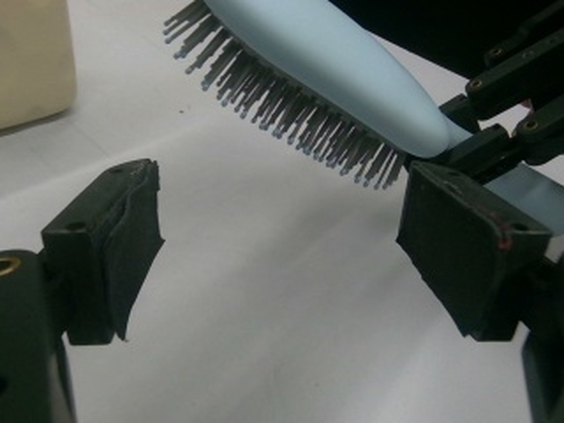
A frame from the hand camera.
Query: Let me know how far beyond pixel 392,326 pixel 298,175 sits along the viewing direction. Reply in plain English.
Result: Pixel 298,175 sits 2.6 inches further back.
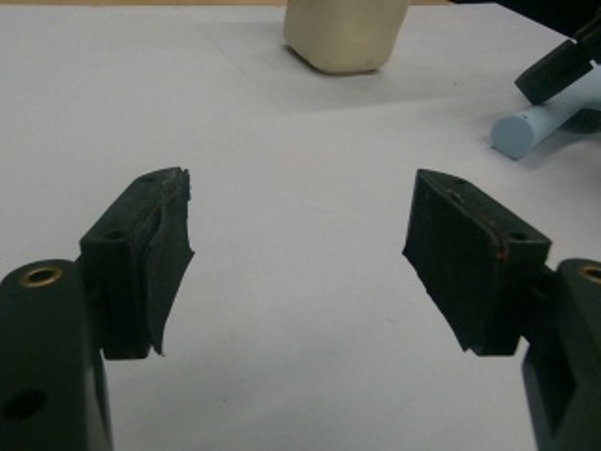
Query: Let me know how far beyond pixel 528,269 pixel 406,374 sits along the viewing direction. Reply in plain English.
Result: Pixel 406,374 sits 3.1 inches further back.
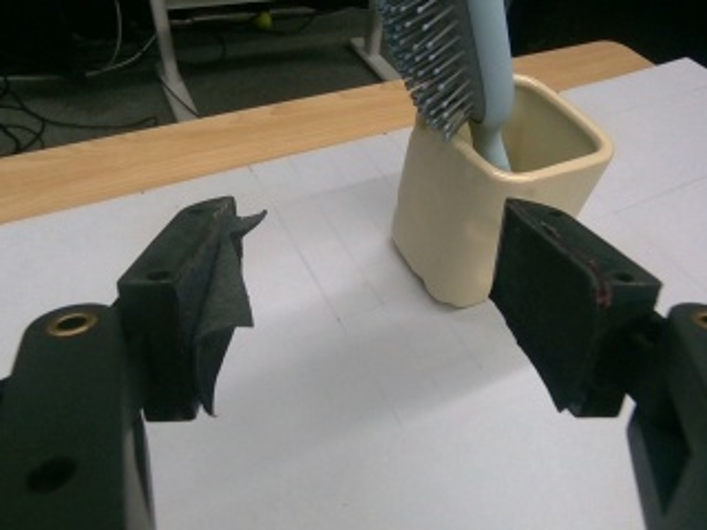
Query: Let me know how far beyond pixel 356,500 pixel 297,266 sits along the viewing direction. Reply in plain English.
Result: Pixel 297,266 sits 3.3 inches further back.
